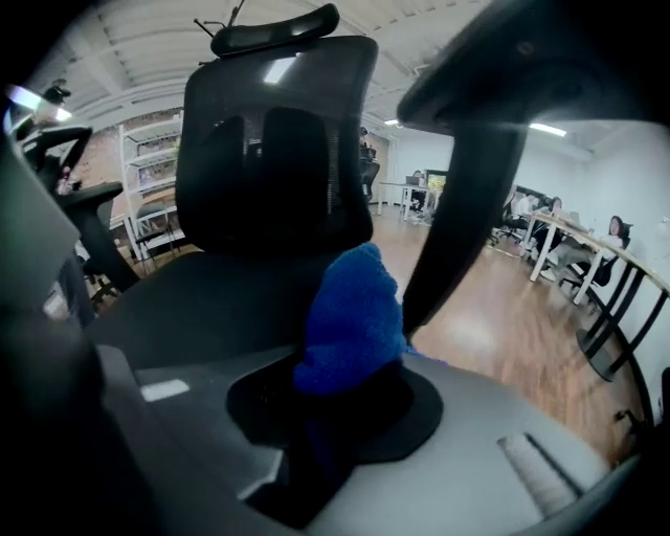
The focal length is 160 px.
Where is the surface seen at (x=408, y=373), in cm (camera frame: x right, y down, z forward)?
(3.4, 5.0, 6.3)

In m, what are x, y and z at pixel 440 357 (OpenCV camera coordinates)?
(0.512, 0.453, 0.644)

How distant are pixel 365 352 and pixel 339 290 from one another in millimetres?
36

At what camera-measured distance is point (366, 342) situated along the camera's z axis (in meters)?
0.08

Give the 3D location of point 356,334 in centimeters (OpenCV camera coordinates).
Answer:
(1.0, 3.5, 7.9)

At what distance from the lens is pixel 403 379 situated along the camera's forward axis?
6.4 centimetres

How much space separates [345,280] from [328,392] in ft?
0.20

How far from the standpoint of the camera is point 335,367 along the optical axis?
0.243ft

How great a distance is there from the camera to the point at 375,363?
2.88 inches

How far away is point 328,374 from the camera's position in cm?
7.3

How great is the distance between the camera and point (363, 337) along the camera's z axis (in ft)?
0.25

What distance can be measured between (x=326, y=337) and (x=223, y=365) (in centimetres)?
5.4

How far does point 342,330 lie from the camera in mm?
81

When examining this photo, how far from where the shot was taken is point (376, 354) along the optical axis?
0.07m

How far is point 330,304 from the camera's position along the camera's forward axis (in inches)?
3.41
